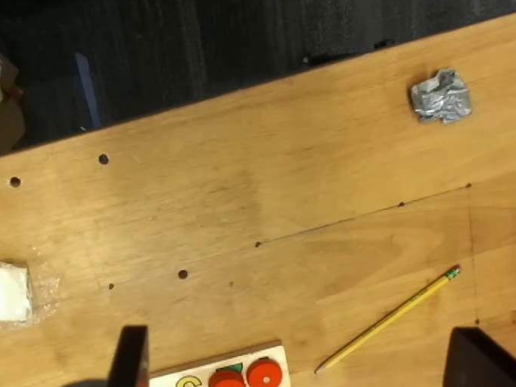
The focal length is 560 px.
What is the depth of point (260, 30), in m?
1.381
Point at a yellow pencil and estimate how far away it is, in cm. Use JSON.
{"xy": [390, 318], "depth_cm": 57.2}
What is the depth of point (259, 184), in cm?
51.6
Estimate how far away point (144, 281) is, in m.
0.538
